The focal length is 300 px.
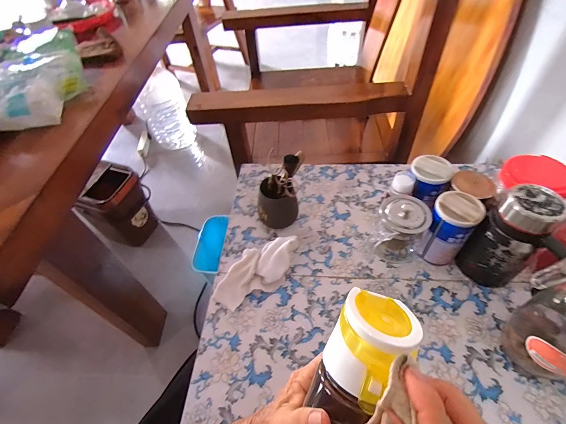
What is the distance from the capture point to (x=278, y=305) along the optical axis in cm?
49.2

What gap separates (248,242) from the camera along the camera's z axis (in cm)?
57.3

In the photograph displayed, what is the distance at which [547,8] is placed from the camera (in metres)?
0.565

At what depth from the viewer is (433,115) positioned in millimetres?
932

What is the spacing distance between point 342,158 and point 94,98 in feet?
2.211

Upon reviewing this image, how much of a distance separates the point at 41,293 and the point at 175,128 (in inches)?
38.52

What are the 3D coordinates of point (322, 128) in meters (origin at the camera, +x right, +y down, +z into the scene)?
(0.137, -0.292, 1.044)

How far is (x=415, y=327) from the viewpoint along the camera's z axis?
0.221m

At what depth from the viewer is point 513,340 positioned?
1.324 feet

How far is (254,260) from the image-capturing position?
0.512 meters

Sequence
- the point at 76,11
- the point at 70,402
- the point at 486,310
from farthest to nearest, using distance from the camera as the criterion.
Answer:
1. the point at 70,402
2. the point at 76,11
3. the point at 486,310

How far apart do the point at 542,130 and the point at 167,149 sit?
161.8cm

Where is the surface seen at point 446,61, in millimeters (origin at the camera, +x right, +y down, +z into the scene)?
(464, -426, 848)

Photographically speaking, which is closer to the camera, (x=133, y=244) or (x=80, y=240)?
(x=80, y=240)

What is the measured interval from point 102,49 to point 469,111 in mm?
953

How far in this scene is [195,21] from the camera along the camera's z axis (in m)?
1.493

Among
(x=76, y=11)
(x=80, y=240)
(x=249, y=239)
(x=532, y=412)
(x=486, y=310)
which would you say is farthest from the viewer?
(x=76, y=11)

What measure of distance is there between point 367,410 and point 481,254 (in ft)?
1.231

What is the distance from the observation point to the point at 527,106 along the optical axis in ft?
2.030

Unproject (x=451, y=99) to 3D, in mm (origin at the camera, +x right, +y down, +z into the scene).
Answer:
(460, -307, 815)

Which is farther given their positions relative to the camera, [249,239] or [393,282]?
[249,239]

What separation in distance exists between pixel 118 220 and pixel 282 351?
36.92 inches

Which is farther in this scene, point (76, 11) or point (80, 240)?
point (76, 11)
